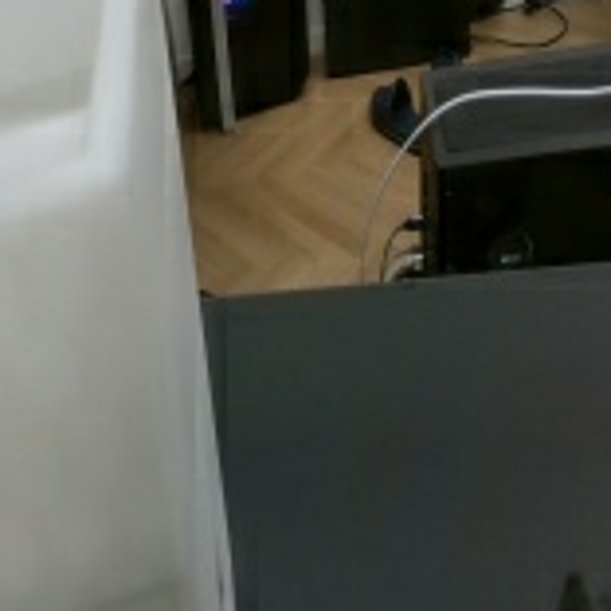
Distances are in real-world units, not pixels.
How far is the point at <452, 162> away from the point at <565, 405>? ~69.7 centimetres.
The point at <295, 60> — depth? ~239.9 centimetres.
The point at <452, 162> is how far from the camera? ~89.2 centimetres.
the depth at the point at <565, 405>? ~21.8 centimetres.
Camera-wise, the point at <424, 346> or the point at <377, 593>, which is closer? The point at <377, 593>.
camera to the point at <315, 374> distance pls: ~24.1 centimetres.
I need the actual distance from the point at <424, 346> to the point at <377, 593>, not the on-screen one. ~7.3 centimetres.
